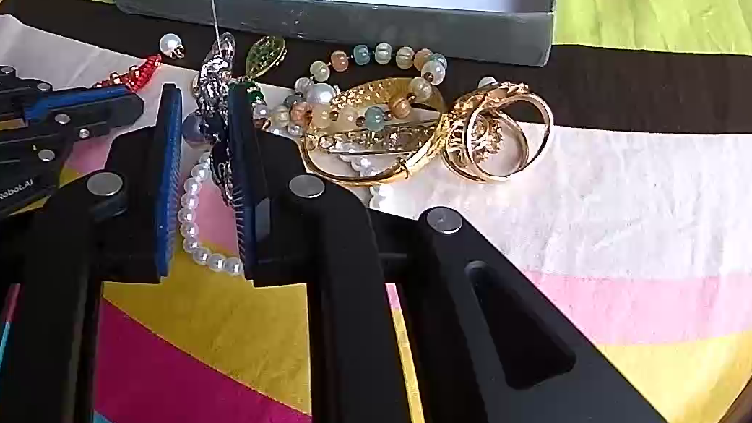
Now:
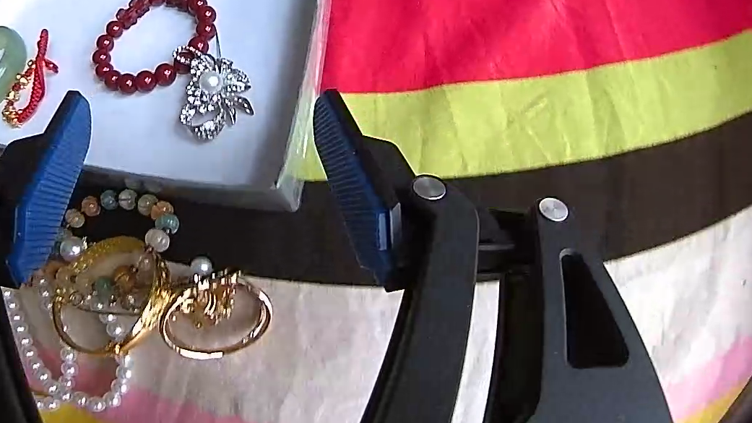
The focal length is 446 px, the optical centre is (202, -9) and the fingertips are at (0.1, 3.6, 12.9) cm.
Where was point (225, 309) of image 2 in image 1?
[497, 144]
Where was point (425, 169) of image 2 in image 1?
[638, 42]
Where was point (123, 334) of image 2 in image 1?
[379, 169]
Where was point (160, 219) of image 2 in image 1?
[426, 66]
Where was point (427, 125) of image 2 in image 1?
[635, 13]
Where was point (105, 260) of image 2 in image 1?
[368, 101]
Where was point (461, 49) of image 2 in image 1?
out of view
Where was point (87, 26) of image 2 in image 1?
out of view
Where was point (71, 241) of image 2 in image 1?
[321, 89]
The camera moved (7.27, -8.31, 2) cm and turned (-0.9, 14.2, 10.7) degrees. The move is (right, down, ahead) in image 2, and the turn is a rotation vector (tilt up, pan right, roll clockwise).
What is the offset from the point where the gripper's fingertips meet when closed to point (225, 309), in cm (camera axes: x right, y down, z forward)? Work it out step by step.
Match in image 1: (497, 144)
Lens distortion: too large to triangulate
Estimated depth ~ 13.7 cm
Right of the camera ~ 0.9 cm
Down from the camera ~ 12.0 cm
Offset = (right, down, depth) - fingertips = (0.9, 12.0, 13.7) - (0.1, 3.6, 12.9) = (0.8, 8.4, 0.8) cm
Would closing now pinch that exact spot? no
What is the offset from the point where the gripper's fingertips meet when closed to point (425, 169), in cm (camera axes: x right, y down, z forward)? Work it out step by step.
Match in image 1: (638, 42)
Lens distortion: too large to triangulate
Estimated depth ~ 15.1 cm
Right of the camera ~ 8.9 cm
Down from the camera ~ 7.1 cm
Offset = (right, down, depth) - fingertips = (8.9, 7.1, 15.1) - (0.1, 3.6, 12.9) = (8.8, 3.5, 2.2) cm
Would closing now pinch that exact spot? no
